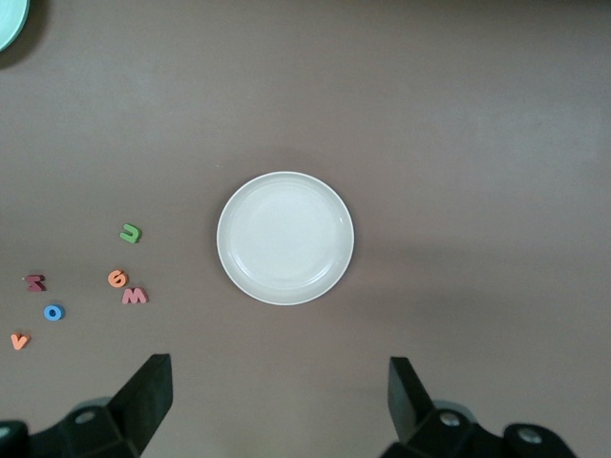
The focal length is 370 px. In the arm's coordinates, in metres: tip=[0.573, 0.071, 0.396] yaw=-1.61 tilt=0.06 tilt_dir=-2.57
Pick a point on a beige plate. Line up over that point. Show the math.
Beige plate: at (284, 239)
Spot straight below the gripper: (289, 227)
Error right in the image: about -0.006 m
Error up in the image: about -0.018 m
Image right, in the arm's axes = (cos(yaw), sin(yaw)) = (cos(-1.61), sin(-1.61)) = (-0.039, -0.999)
Image up, in the arm's axes = (-sin(yaw), cos(yaw)) = (0.999, -0.039)
Move = error right * image right + error up * image up = -0.006 * (-0.039, -0.999) + (-0.018) * (0.999, -0.039) = (-0.018, 0.007) m
New position = tip + move = (0.573, 0.071) + (-0.018, 0.007) = (0.555, 0.078) m
Distance to move = sqrt((-0.018)^2 + 0.007^2) = 0.019 m
Lined up to begin with (within 0.02 m)? 0.019 < 0.02, so yes
